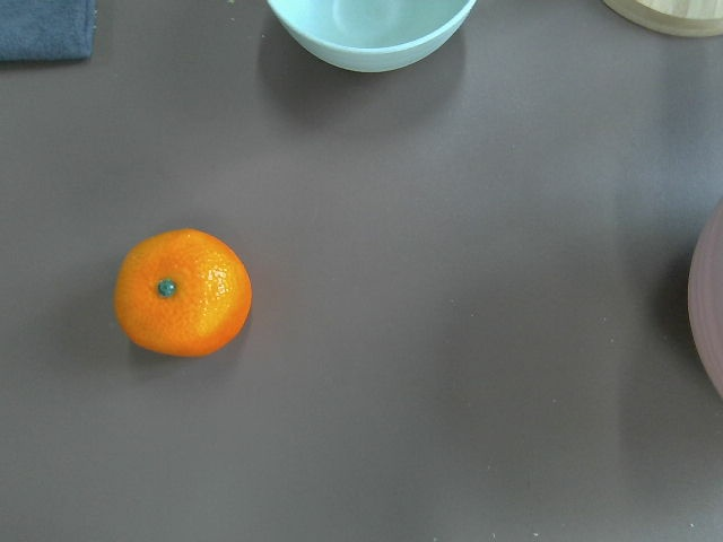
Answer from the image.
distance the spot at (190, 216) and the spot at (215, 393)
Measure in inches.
4.4 in

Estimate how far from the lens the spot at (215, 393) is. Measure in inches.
12.3 in

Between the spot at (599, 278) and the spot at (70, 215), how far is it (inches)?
13.1 in

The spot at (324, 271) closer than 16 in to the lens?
yep

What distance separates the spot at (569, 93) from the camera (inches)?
13.2 in

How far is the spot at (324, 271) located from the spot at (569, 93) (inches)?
7.6 in

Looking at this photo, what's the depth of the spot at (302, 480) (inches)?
11.8 in

